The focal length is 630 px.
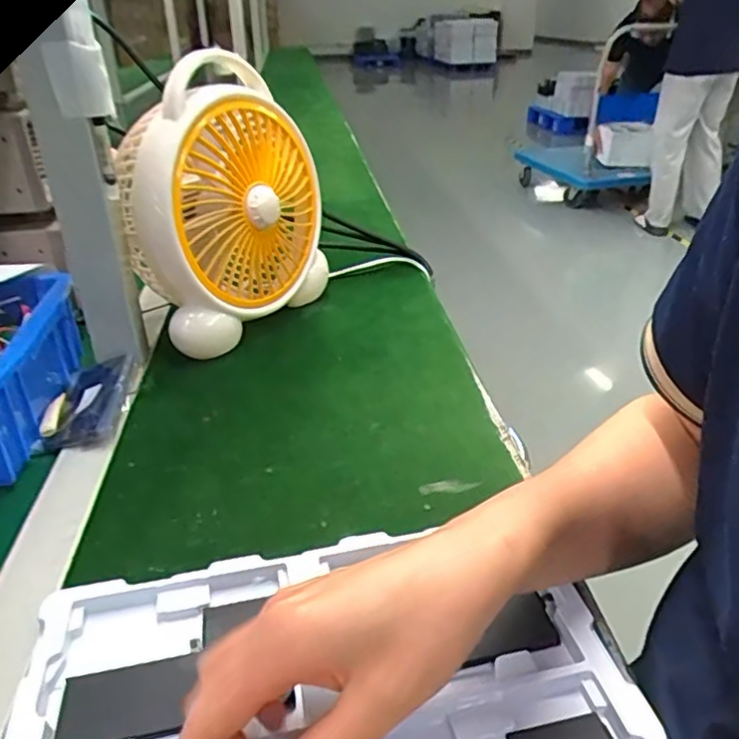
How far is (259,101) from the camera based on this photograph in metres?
0.61

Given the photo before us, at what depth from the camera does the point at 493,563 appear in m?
0.25

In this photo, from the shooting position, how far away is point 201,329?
59.7 centimetres

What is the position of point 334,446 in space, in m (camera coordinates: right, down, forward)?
(-0.027, 0.058, 0.476)

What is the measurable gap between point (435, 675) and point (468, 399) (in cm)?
31.3

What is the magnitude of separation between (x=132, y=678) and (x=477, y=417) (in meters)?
0.30

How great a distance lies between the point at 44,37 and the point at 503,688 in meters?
0.52

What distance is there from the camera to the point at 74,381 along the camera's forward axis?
0.57 metres

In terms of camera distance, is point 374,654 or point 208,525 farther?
point 208,525

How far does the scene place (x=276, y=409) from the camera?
52.2cm

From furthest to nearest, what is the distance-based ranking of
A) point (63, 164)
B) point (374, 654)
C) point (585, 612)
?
point (63, 164), point (585, 612), point (374, 654)

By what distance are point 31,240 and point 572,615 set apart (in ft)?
2.03

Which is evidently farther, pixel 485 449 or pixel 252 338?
pixel 252 338

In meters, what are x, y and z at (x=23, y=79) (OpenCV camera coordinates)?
(-0.249, -0.209, 0.455)

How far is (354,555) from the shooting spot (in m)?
0.37

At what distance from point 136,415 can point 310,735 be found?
1.163 feet

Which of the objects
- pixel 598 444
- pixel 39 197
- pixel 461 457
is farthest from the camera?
pixel 39 197

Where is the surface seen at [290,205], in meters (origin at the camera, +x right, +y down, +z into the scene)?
(-0.081, -0.167, 0.645)

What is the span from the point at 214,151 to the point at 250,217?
0.06m

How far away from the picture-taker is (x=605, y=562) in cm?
32.7

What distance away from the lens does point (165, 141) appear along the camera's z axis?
22.59 inches

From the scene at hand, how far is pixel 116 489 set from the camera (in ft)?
1.46
